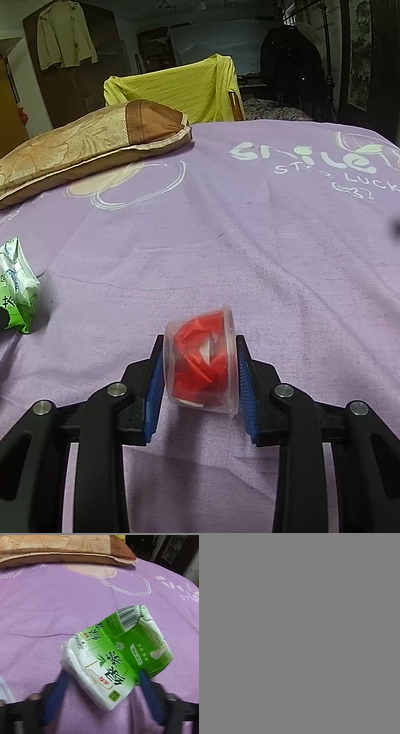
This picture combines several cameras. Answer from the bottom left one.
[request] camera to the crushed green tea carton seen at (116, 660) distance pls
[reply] approximately 0.126 metres
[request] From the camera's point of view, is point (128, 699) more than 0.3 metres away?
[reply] no
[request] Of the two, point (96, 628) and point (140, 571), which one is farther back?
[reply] point (140, 571)
